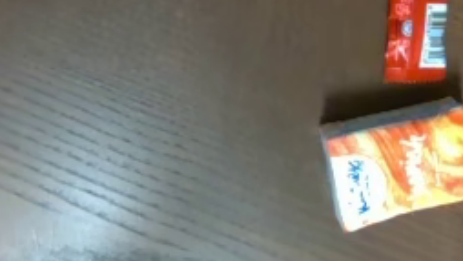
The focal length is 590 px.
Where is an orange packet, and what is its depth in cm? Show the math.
Location: (398, 152)
Edge pixels: (390, 111), (411, 211)
Size in pixels = √((411 − 390)² + (211 − 111)²) = 102 px
Real size ≈ 5.2 cm
Depth = focal length × real size ÷ size in pixels = 590 × 5.2 ÷ 102 = 30.1 cm
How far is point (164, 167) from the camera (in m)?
0.308
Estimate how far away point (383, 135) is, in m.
0.291
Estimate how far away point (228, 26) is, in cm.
29.4
